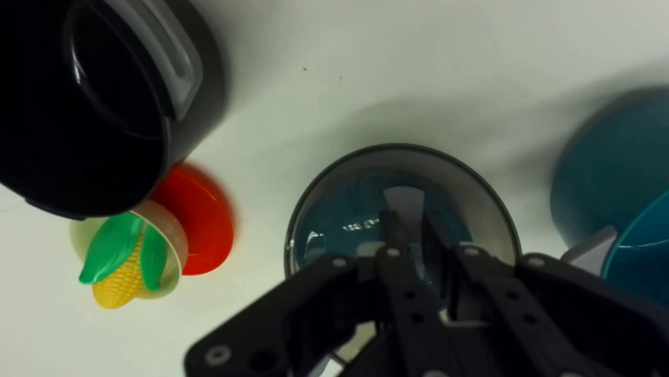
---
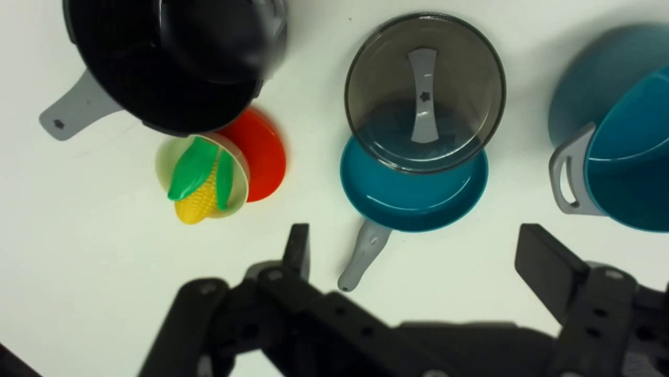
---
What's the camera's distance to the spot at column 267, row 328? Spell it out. one hundred seventeen millimetres
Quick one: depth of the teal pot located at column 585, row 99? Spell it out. two hundred thirty-one millimetres
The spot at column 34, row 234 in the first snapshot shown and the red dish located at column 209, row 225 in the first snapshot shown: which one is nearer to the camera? the red dish located at column 209, row 225 in the first snapshot shown
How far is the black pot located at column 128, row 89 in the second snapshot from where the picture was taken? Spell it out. two hundred fifty-four millimetres
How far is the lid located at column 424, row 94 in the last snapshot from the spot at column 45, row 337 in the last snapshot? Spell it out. six hundred thirty-four millimetres
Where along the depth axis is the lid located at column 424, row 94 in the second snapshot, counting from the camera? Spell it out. two hundred sixty-four millimetres
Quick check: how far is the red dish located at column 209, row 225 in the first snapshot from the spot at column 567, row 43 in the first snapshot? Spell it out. two hundred forty-eight millimetres
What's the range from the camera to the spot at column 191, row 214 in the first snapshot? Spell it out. two hundred seventy-six millimetres
